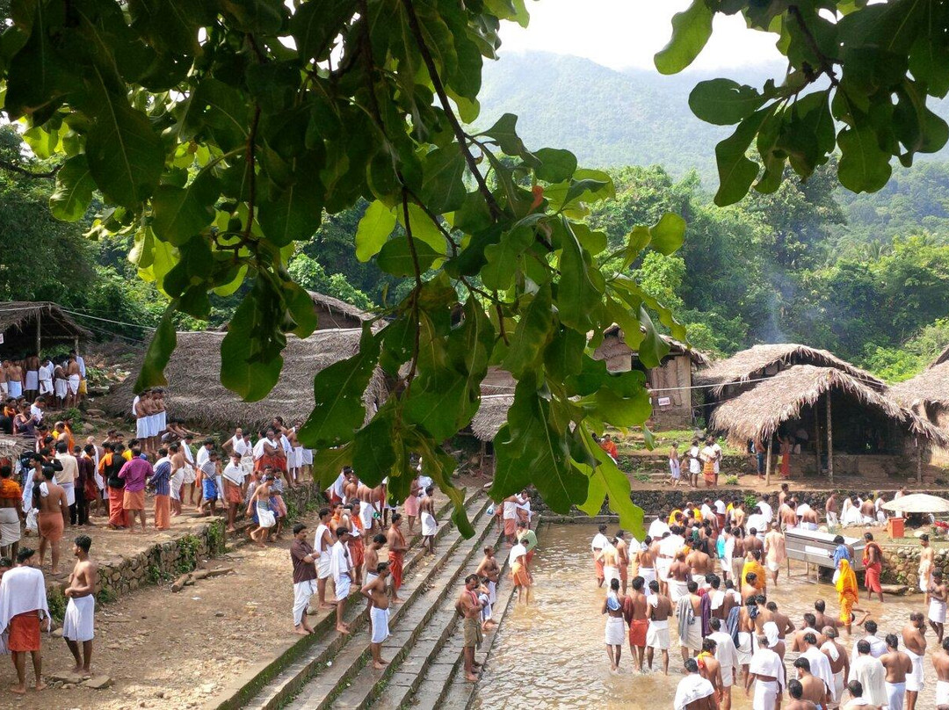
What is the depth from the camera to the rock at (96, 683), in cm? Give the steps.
Opposite edges: (84, 685), (113, 680)
Physical span across the view ≈ 23.5 cm
Apparent span = √((113 - 84)² + (685 - 680)²) = 29 px
Focal length ≈ 800 px
Depth = focal length × physical span / apparent span = 800 × 23.5 / 29 = 648.3 cm
